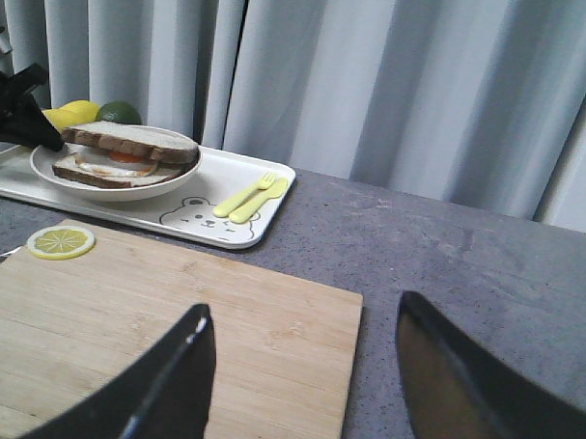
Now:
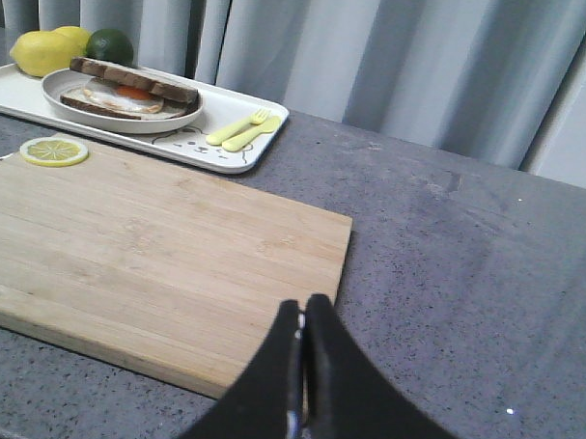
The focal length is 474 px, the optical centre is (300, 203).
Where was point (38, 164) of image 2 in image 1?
[44, 258]
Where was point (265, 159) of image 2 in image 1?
[272, 229]
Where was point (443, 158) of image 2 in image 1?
[454, 213]
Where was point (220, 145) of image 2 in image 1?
[227, 216]
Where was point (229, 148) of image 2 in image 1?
[236, 219]
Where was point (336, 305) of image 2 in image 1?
[348, 403]
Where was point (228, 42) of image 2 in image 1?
[233, 107]
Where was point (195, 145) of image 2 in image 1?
[202, 218]
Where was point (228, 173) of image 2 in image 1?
[235, 248]
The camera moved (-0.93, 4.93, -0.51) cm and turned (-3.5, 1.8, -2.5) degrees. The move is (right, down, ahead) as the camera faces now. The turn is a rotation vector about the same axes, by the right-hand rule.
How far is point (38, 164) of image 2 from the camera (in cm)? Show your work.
Match in image 1: (44, 258)
Lens distortion: small
With the camera's turn undone = (44, 258) rotated by (3.5, -1.8, 2.5) degrees = (24, 218)
Disparity in y = 218 - 164 = 54 px
Pixels from centre = 218 - 203 = 15 px
Depth = (focal length * move down - pixels from centre * move ahead) / disparity = (474 * 4.93 - 15 * (-0.51)) / 54 = (2336.82 - (-7.65)) / 54 = 2344.47 / 54 = 43.4 cm
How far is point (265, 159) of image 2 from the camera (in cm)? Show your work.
Match in image 1: (272, 229)
Lens distortion: small
With the camera's turn undone = (272, 229) rotated by (3.5, -1.8, 2.5) degrees = (257, 198)
Disparity in y = 198 - 159 = 39 px
Pixels from centre = 198 - 203 = -5 px
Depth = (focal length * move down - pixels from centre * move ahead) / disparity = (474 * 4.93 - (-5) * (-0.51)) / 39 = (2336.82 - 2.55) / 39 = 2334.27 / 39 = 59.9 cm
